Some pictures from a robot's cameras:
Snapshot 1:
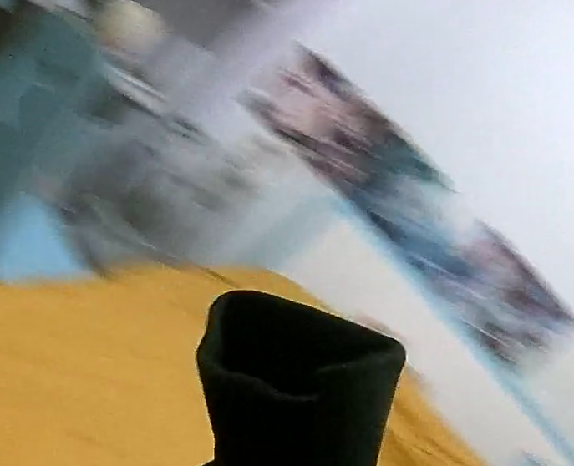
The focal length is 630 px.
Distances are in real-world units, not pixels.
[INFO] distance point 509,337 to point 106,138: 141 cm
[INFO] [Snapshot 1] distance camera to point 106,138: 183 cm
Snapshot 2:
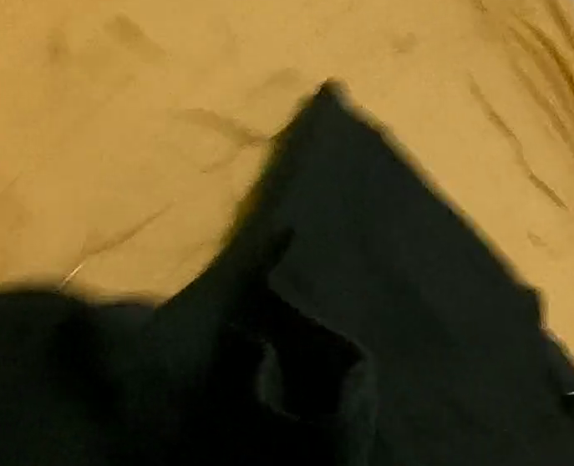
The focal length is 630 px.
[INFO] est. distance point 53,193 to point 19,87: 4 cm
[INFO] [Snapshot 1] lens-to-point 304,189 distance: 214 cm
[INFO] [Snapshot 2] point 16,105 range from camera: 17 cm
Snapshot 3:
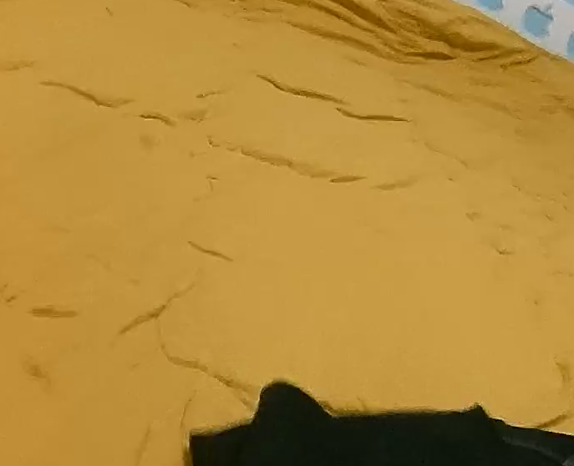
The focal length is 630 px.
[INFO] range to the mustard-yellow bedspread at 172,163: 56 cm
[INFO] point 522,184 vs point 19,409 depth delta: 79 cm
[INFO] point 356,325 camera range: 45 cm
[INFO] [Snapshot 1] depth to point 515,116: 206 cm
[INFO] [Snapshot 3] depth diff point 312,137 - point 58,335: 47 cm
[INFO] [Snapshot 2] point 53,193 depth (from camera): 17 cm
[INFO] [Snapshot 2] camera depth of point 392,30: 60 cm
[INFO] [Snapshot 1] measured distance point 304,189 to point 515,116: 76 cm
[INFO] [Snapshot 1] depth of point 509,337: 196 cm
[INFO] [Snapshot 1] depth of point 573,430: 188 cm
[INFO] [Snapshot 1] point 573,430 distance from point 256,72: 164 cm
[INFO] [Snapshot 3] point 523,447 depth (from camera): 37 cm
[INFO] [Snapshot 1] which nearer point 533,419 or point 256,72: point 533,419
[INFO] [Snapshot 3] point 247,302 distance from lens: 42 cm
